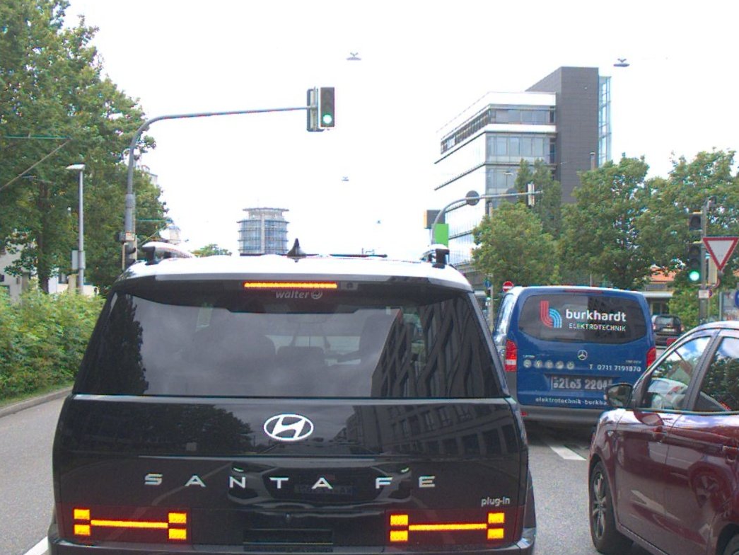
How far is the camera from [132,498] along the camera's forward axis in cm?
375

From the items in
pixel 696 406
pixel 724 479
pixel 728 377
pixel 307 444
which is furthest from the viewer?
pixel 696 406

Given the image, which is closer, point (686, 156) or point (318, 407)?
point (318, 407)

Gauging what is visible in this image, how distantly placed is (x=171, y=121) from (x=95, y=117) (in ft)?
72.3

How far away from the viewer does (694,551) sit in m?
5.81

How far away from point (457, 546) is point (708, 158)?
58.3 metres

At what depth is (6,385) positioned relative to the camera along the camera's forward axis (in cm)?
1822

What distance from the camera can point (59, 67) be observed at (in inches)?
1694

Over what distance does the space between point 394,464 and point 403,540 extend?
0.24m

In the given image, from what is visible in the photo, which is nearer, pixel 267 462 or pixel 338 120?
pixel 267 462

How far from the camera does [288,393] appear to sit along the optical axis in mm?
3784

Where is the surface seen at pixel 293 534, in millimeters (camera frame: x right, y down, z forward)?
(-251, 804, 3736)

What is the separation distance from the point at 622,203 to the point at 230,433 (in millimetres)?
61997

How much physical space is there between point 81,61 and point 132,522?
4513 centimetres

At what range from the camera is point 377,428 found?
3688 mm

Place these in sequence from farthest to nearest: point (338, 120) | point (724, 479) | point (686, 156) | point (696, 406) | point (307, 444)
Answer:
point (686, 156), point (338, 120), point (696, 406), point (724, 479), point (307, 444)

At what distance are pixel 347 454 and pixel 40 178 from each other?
39.9 meters

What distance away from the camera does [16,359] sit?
18573 mm

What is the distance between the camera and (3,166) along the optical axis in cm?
4258

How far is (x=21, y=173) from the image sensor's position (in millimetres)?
41027

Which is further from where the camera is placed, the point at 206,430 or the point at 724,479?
the point at 724,479

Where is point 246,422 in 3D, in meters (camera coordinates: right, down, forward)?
(-0.41, 0.46, 3.78)

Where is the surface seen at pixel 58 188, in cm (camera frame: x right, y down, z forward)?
(-1316, -359, 4805)
